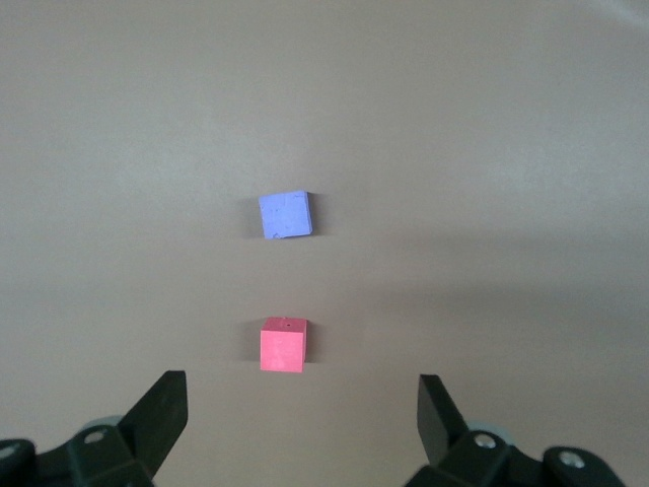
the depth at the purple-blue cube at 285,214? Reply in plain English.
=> Relative to the camera, the purple-blue cube at 285,214 sits at a depth of 52 centimeters.
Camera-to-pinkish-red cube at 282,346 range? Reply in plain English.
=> The depth at the pinkish-red cube at 282,346 is 55 centimeters.
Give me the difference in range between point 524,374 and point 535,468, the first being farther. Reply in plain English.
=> The depth gap between point 535,468 and the farther point 524,374 is 50 centimeters.
